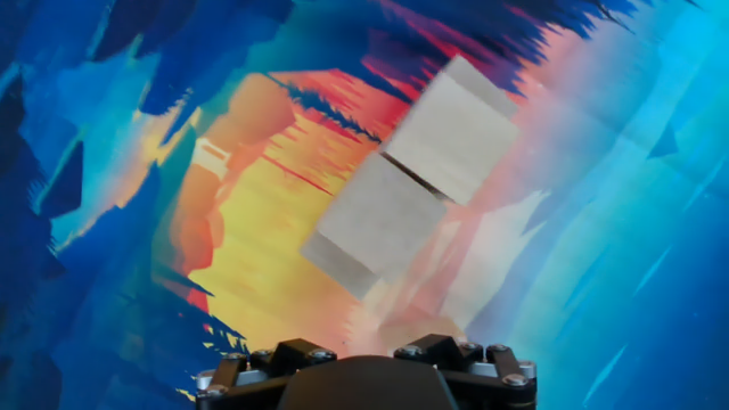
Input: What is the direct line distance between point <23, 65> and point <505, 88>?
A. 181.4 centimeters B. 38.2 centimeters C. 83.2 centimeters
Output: B.
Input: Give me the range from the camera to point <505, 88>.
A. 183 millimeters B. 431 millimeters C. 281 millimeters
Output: B.
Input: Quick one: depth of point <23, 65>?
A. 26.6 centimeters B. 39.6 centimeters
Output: B.
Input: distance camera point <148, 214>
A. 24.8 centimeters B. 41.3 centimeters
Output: B.
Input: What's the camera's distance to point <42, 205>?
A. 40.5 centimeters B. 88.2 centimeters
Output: A.
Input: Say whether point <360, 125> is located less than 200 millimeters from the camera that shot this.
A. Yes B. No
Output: B.
